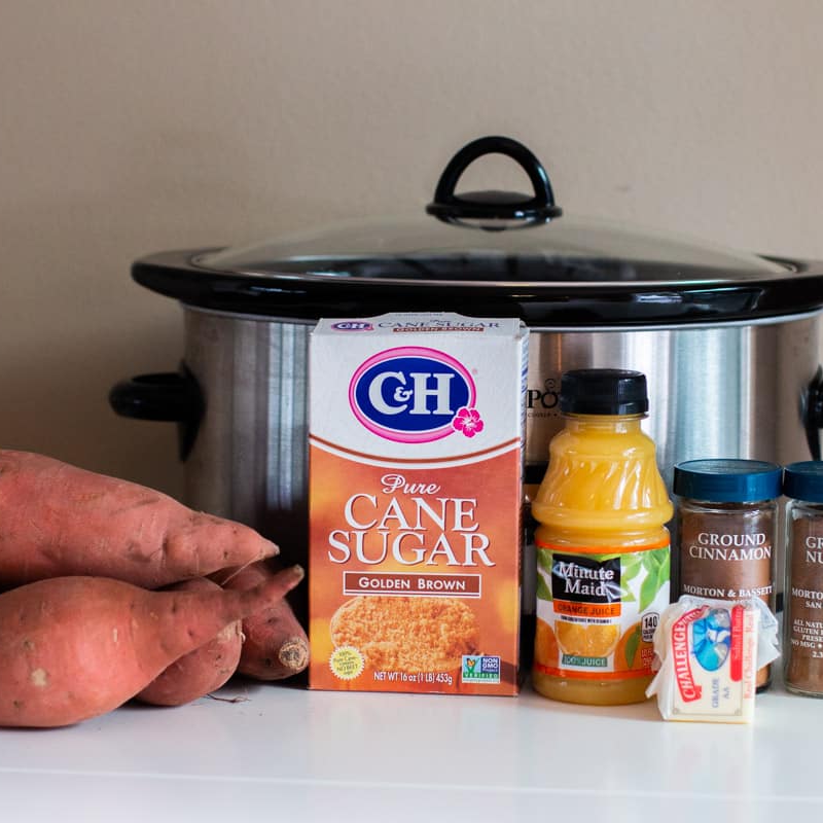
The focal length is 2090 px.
Query: Give me the range from the camera to the sweet potato near column 69, row 524. [centimetres] Tell me briefly.
Result: Maybe 97.0 cm.
Query: What depth would a depth sensor at the camera report for the orange juice bottle near column 600, row 544, in centimetres? Tell me briefly.
Result: 96.9 cm or so.
Query: which is deeper the spot at pixel column 330, row 131 or the box of brown sugar
Tell me briefly.
Result: That's the spot at pixel column 330, row 131.
Query: Give me the range from the camera to the slow cooker. [centimetres] Tell me briefly.
Result: It's roughly 107.1 cm from the lens.
Query: i need the depth for the spot at pixel column 133, row 178
[centimetres] Tell me briefly.
Result: I'd estimate 130.3 cm.
Query: Estimate the true distance between the sweet potato near column 69, row 524 and the orange juice bottle near column 600, row 544. [centimetres] Tell me briefly.
Result: The distance is about 24.7 cm.
Query: Is the spot at pixel column 302, row 694 nearer than 200 cm to the camera or not?
Result: yep
Query: Camera distance of the spot at pixel column 595, row 660, in centimetres? Tell me briefly.
Result: It's about 97.8 cm away.
